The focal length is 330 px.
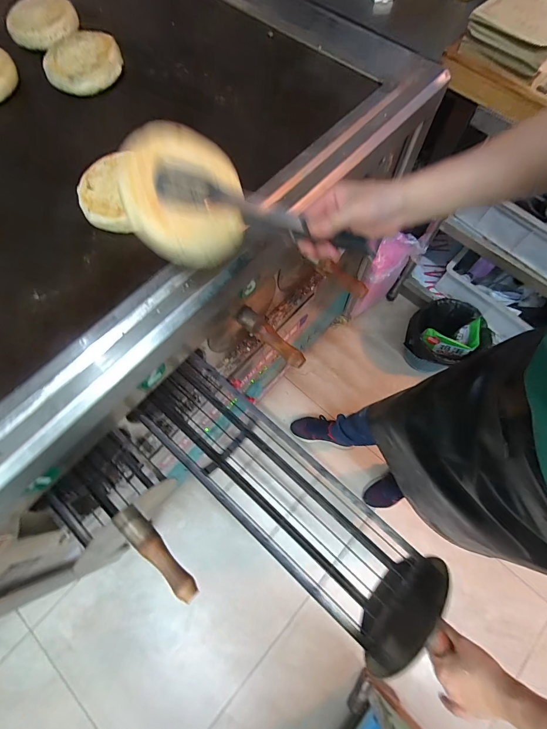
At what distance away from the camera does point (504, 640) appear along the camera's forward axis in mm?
1075

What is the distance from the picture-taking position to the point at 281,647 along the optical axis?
1032 mm

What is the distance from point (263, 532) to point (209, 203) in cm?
50.2

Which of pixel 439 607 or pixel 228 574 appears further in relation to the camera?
pixel 228 574

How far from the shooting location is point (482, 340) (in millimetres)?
1121

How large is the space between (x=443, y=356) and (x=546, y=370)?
35.57 inches

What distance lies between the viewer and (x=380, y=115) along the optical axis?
502 mm

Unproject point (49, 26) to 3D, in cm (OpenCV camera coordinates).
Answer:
(-40.8, -61.6, 59.4)

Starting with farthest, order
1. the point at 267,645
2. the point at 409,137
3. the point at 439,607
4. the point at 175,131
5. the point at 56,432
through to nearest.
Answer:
1. the point at 267,645
2. the point at 409,137
3. the point at 439,607
4. the point at 56,432
5. the point at 175,131

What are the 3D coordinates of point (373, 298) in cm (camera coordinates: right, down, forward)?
(43.9, -29.0, 143.2)

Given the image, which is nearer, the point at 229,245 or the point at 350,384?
the point at 229,245

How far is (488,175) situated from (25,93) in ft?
2.421

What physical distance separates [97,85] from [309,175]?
412 millimetres

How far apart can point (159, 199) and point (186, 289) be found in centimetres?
12.8

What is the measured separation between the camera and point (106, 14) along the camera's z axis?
25.35 inches

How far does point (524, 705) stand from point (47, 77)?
1.115 m

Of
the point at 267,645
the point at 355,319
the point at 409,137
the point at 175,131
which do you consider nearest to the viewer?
the point at 175,131

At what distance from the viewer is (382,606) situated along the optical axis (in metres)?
0.518

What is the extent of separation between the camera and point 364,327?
1.417 m

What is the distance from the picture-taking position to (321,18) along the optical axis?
604 millimetres

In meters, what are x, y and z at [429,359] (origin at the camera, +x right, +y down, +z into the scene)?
(0.551, -0.018, 1.150)

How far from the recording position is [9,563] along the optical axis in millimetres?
526

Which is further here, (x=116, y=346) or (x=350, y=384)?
(x=350, y=384)
